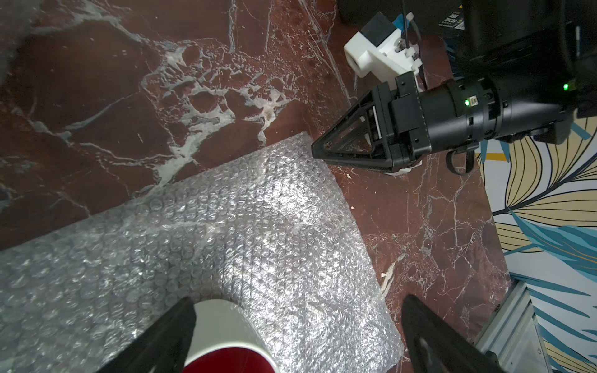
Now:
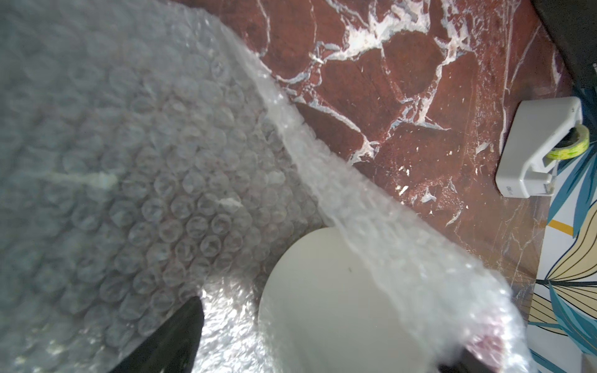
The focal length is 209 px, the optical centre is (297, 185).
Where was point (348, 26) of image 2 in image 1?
[154, 167]
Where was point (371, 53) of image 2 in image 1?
[184, 169]
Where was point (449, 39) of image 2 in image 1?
[260, 109]
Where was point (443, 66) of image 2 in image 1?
[265, 130]
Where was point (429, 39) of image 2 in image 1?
[239, 123]
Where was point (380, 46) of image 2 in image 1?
[190, 159]
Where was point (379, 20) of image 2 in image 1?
[181, 145]
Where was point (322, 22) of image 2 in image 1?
[130, 179]
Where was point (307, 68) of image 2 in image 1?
[130, 214]
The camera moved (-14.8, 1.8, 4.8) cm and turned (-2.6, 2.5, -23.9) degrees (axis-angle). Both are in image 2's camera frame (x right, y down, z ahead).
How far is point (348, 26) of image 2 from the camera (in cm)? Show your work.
In image 1: (154, 167)
Lens distortion: small, but non-square pixels can throw off triangulation
Depth ≈ 13.0 cm
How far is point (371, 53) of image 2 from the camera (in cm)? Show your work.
In image 1: (184, 169)
Lens distortion: small, but non-square pixels can throw off triangulation
Depth ≈ 14.2 cm
